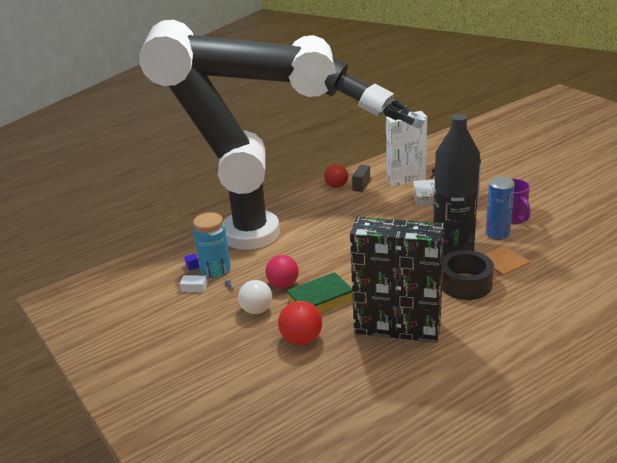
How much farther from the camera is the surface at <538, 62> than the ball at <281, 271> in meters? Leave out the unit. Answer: 2.94
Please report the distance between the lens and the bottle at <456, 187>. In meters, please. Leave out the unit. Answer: 1.49
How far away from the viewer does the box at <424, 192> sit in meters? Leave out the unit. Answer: 1.78
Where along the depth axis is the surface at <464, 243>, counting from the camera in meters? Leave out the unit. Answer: 1.56
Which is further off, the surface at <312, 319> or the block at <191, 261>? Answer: block at <191, 261>
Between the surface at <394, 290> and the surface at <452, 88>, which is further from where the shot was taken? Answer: surface at <452, 88>
